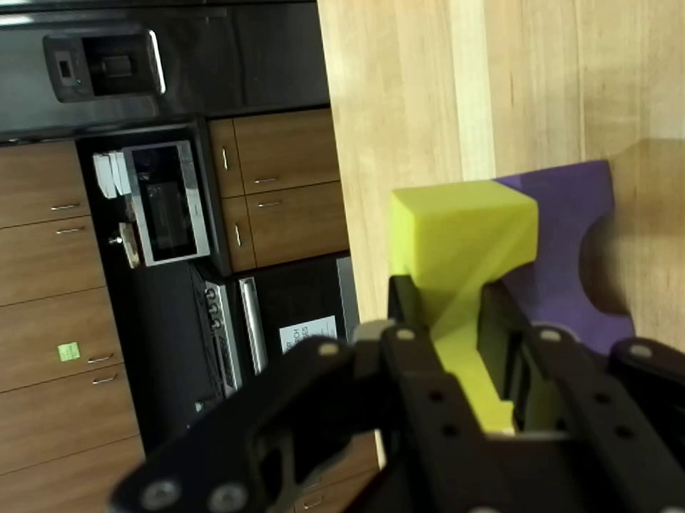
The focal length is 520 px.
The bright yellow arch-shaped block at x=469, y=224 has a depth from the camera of 15 cm.
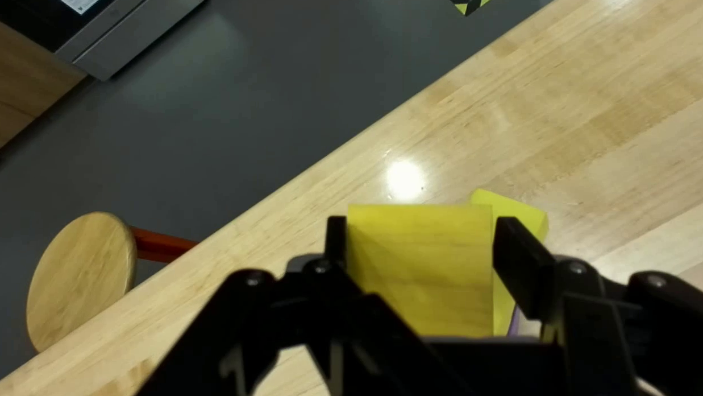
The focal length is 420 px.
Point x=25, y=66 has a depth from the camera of 220 cm.
